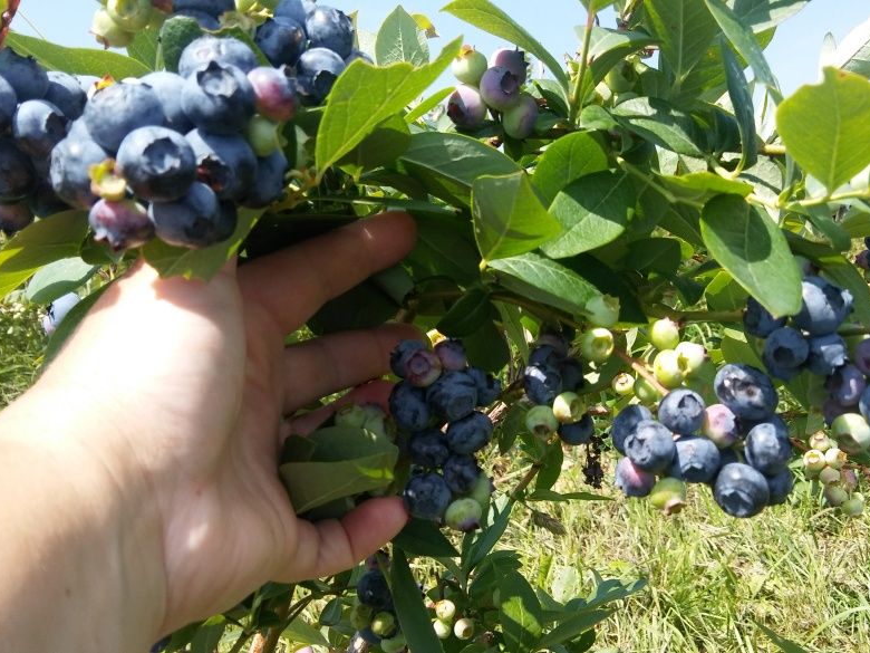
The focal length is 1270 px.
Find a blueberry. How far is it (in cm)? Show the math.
Pixel: (194, 219)
Opposite edges: (152, 221), (238, 217)
Size in pixels = √((238 − 152)² + (221 − 217)²) = 86 px
Physical size ≈ 1.7 cm
Distance = focal length × physical size ÷ size in pixels = 1270 × 1.7 ÷ 86 = 25.1 cm
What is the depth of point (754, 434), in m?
0.29
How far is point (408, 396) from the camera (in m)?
0.32
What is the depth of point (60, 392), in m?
0.31
